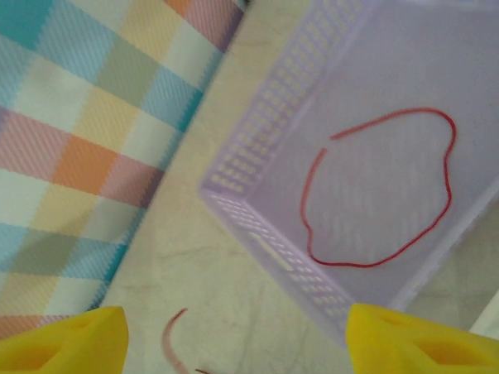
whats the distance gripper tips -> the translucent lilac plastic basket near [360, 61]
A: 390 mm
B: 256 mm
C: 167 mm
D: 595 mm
A
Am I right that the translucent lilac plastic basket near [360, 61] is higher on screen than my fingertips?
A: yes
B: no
A
